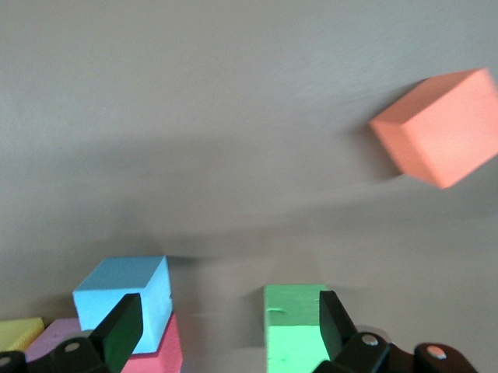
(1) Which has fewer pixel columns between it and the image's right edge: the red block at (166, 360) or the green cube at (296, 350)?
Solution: the green cube
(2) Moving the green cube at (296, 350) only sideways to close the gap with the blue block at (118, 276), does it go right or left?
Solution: left
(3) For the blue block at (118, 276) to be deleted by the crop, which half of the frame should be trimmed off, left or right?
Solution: left
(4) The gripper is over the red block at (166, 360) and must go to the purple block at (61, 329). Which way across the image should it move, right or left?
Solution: left
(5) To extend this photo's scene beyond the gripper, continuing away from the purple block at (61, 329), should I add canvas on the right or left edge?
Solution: right
